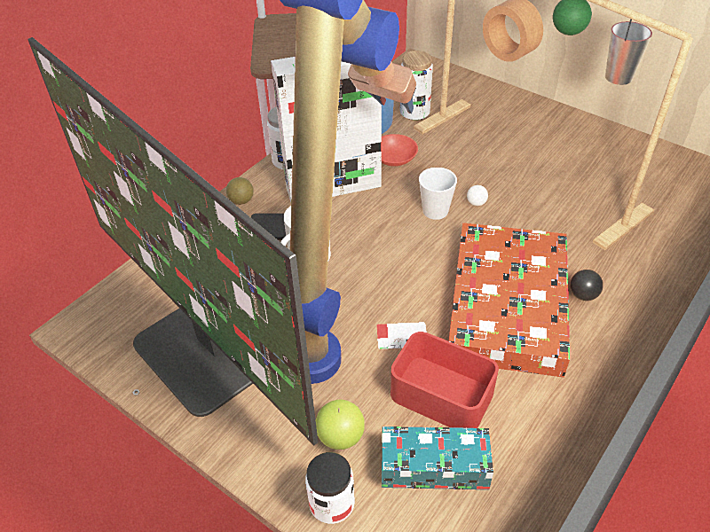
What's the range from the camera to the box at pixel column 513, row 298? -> 1.24 metres.
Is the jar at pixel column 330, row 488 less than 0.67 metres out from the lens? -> No.
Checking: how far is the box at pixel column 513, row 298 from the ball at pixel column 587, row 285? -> 0.14 metres.
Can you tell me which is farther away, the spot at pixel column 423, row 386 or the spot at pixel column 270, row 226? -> The spot at pixel column 270, row 226.
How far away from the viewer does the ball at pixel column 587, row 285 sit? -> 1.26 metres.
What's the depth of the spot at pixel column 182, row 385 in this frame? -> 1.19 metres.
